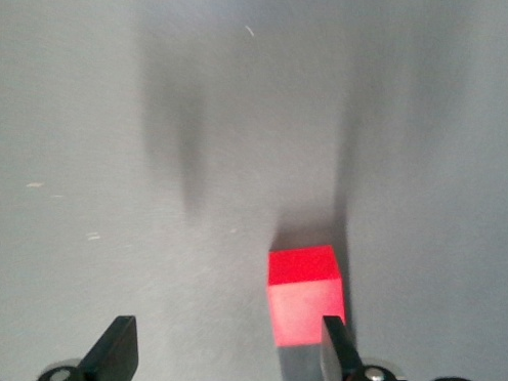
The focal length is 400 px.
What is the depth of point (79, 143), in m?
0.202
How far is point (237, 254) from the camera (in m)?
0.219
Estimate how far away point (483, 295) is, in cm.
22.6
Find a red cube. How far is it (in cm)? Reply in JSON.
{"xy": [303, 288], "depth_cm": 18.1}
